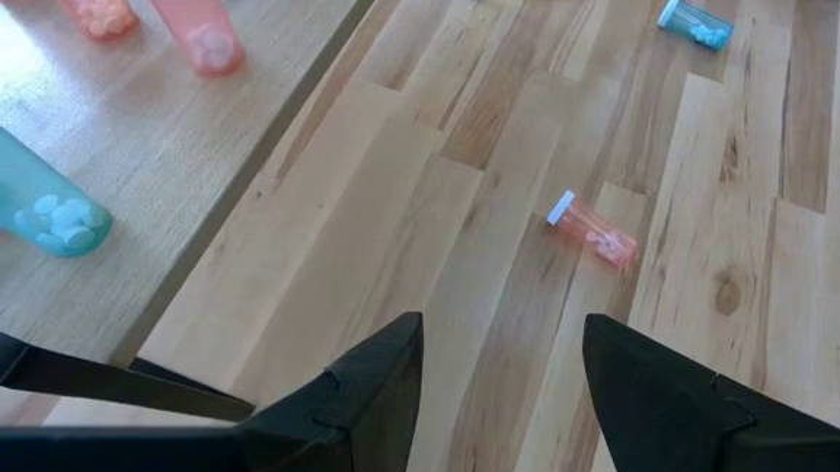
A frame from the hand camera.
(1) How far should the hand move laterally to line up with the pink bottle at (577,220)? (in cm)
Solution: 6.7 cm right
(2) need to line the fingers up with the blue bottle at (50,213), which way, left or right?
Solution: Left
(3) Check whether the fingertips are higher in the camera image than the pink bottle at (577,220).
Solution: No
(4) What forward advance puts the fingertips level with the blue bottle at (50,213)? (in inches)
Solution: ~2.0 in
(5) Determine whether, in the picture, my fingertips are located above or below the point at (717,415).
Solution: Above
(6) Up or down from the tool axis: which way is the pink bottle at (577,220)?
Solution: Down
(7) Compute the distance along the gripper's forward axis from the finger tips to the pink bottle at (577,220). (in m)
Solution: ~0.232 m
